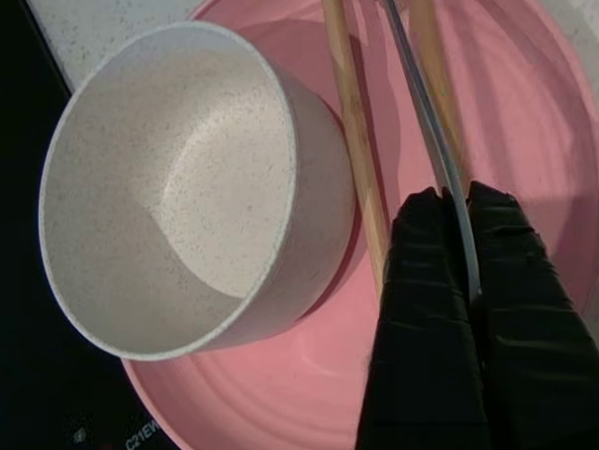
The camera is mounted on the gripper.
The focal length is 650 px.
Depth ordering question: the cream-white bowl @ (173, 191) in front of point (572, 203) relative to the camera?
nope
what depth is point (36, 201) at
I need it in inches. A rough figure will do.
13
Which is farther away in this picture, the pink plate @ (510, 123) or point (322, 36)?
point (322, 36)
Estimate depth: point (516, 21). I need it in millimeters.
208
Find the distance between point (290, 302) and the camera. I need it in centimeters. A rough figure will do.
22
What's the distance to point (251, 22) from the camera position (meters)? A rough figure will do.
0.27
